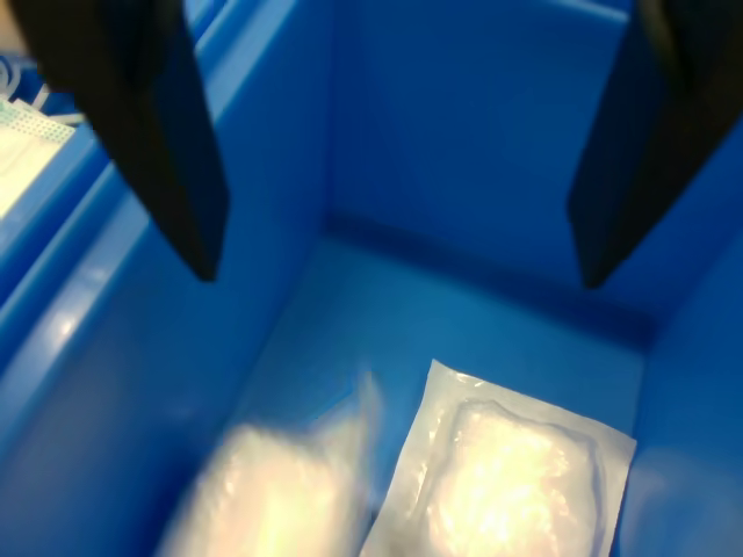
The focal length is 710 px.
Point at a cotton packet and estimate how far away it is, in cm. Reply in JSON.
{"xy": [504, 472], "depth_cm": 19.9}
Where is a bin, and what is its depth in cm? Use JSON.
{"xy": [401, 138], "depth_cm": 24.1}
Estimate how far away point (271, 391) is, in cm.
24.5
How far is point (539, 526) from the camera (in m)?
0.193
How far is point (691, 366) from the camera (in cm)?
21.5
